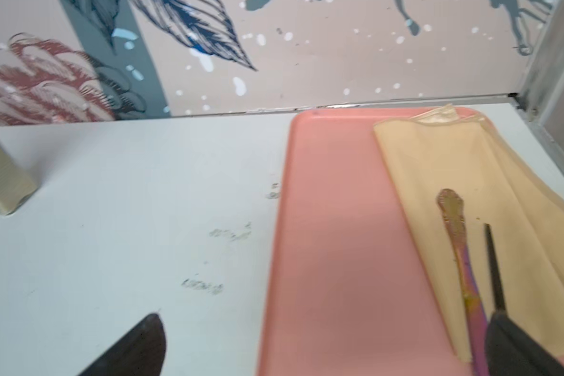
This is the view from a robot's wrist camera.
Prompt: If I flick the thin black stick @ <493, 265> sideways toward whichever left-or-right border of the image is closest, does it go right or left?
Response: right

Prompt: Which word, right or left, makes 'the fancy spoon @ <451, 215> is not to the ___ of the gripper' false from the camera's view?
Response: right

Prompt: The thin black stick @ <493, 265> lands on which side, right or left, if the image is flipped side-to-side?
Response: left

